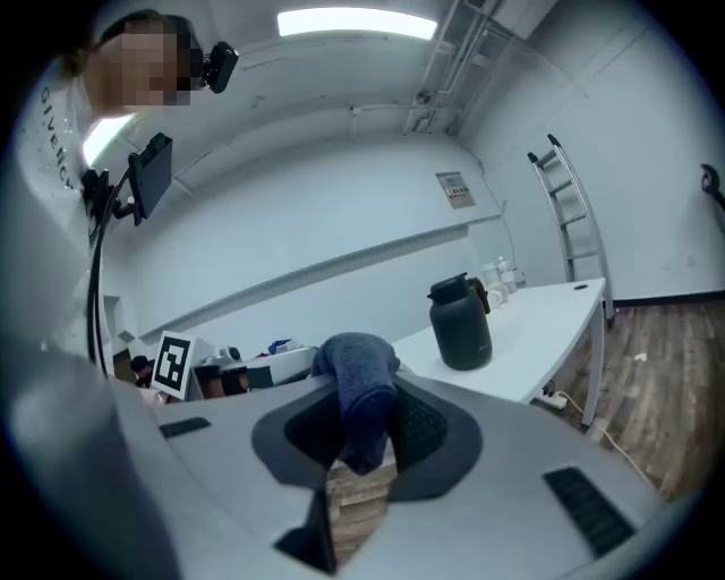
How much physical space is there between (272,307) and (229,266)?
0.69m

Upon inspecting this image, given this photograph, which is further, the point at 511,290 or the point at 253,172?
the point at 253,172

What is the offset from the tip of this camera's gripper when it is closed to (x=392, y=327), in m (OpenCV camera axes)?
(0.301, 0.387, 1.748)

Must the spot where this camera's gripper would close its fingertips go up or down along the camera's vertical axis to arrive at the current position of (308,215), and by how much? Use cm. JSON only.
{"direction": "up", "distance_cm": 85.0}

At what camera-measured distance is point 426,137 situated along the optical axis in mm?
2035

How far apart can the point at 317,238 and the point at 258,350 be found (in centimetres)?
141.2

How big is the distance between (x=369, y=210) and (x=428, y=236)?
78.7 centimetres

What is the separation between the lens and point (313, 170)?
1799mm

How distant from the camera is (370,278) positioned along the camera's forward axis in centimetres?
187.6

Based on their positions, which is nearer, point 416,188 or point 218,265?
point 218,265

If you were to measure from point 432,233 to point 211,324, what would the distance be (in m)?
2.93

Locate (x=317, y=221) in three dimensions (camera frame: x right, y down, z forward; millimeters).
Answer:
(-522, -726, 1751)

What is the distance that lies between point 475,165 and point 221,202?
12.023ft

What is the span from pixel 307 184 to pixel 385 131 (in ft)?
4.73

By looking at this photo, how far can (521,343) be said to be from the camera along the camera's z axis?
344 millimetres

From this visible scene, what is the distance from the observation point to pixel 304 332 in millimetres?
1755

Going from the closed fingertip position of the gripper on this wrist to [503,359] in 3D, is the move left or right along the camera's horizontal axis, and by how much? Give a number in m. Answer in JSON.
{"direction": "right", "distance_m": 0.337}

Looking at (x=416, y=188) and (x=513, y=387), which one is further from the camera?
(x=416, y=188)

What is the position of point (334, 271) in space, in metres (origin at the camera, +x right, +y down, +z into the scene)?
(-0.339, -0.185, 1.837)

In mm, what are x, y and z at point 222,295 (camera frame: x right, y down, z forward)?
(-1600, 76, 1585)

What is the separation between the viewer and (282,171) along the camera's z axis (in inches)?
69.39

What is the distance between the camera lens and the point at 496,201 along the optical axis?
2039 millimetres

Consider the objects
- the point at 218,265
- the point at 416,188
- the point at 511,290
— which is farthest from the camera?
the point at 416,188

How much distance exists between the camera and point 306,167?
70.69 inches

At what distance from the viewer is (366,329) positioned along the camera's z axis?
1.82 meters

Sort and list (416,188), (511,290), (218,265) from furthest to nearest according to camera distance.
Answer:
(416,188)
(218,265)
(511,290)

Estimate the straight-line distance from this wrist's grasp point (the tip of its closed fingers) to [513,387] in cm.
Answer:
33.2
